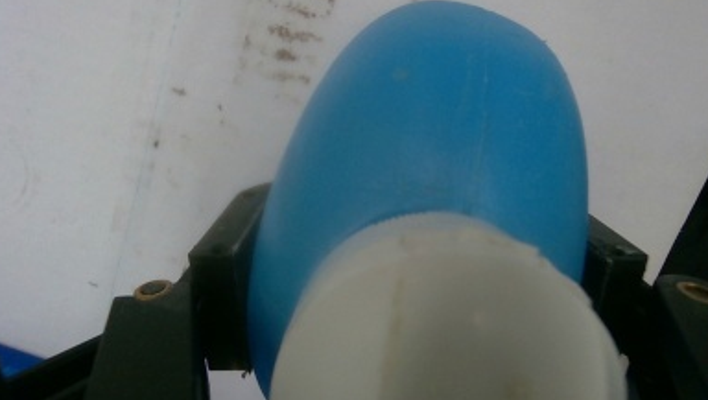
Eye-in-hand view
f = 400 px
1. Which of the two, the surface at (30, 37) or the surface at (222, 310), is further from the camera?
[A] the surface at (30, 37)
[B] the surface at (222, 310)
A
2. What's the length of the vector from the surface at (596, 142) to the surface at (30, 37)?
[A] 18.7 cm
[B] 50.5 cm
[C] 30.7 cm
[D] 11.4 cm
C
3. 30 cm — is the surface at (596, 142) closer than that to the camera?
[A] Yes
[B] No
A
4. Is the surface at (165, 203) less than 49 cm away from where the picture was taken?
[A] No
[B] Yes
B
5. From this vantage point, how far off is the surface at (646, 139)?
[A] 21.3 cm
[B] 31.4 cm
A
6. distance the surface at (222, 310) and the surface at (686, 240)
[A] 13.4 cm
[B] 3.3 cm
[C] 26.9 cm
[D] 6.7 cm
C
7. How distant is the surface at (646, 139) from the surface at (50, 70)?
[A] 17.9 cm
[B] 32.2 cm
B
